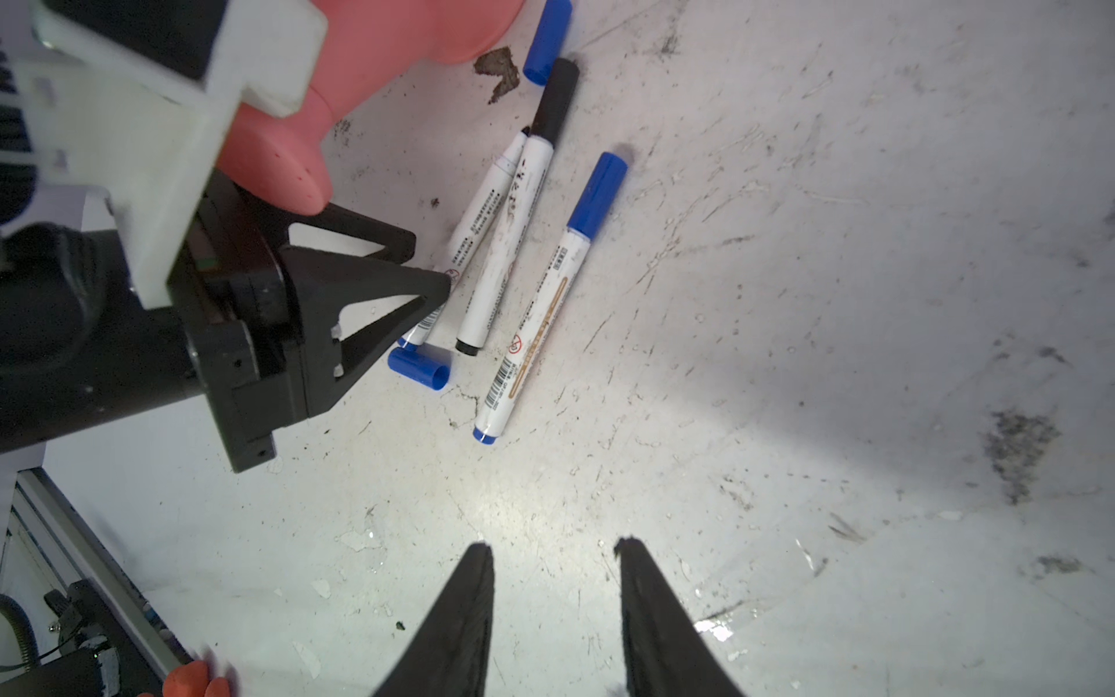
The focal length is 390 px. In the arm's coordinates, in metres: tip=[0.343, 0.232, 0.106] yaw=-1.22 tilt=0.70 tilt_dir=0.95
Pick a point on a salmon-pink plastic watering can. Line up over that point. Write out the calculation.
Salmon-pink plastic watering can: at (276, 158)
Spot straight below the gripper: (630, 478)
Gap right in the image: about -0.095 m
Gap up in the image: about 0.112 m
Image right, in the arm's axes = (cos(yaw), sin(yaw)) = (cos(-1.22), sin(-1.22)) = (0.344, -0.939)
Image up, in the arm's axes = (-sin(yaw), cos(yaw)) = (0.939, 0.344)
Move = gap right * image right + gap up * image up = -0.095 * (0.344, -0.939) + 0.112 * (0.939, 0.344) = (0.072, 0.128) m
New position = tip + move = (0.343, 0.232) + (0.072, 0.128) = (0.415, 0.360) m
Length of the move = sqrt(0.072^2 + 0.128^2) = 0.147 m
Already lined up (within 0.02 m)? 0.147 >= 0.02, so no
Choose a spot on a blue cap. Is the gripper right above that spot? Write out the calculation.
Blue cap: at (610, 172)
Spot straight below the gripper: (630, 478)
Gap right in the image: about -0.003 m
Gap up in the image: about 0.123 m
Image right, in the arm's axes = (cos(yaw), sin(yaw)) = (cos(-1.22), sin(-1.22)) = (0.344, -0.939)
Image up, in the arm's axes = (-sin(yaw), cos(yaw)) = (0.939, 0.344)
Move = gap right * image right + gap up * image up = -0.003 * (0.344, -0.939) + 0.123 * (0.939, 0.344) = (0.114, 0.045) m
New position = tip + move = (0.343, 0.232) + (0.114, 0.045) = (0.457, 0.277) m
Length of the move = sqrt(0.114^2 + 0.045^2) = 0.123 m
Lined up (within 0.02 m)? 0.123 >= 0.02, so no
